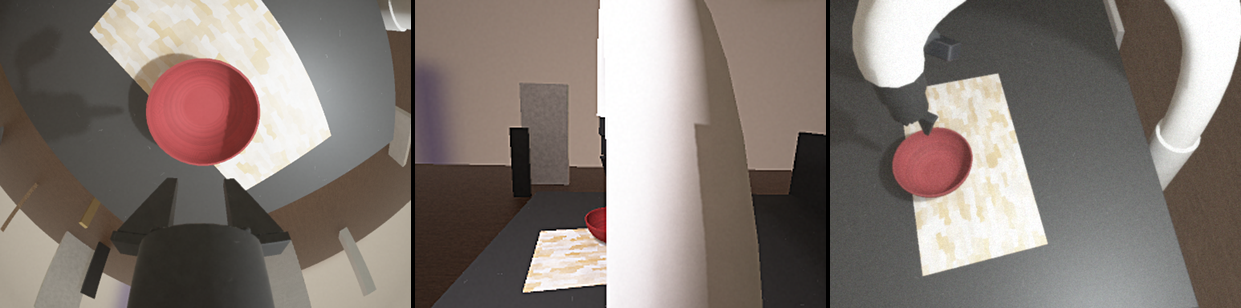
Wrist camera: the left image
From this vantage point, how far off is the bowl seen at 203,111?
253 mm.
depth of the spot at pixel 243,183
332 mm.
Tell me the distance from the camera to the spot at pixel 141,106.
251 mm.
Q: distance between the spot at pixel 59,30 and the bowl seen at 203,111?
302 mm.
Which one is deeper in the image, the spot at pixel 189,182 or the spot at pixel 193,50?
The spot at pixel 189,182.
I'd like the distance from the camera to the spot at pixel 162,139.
235 mm.
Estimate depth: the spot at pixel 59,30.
166 mm.
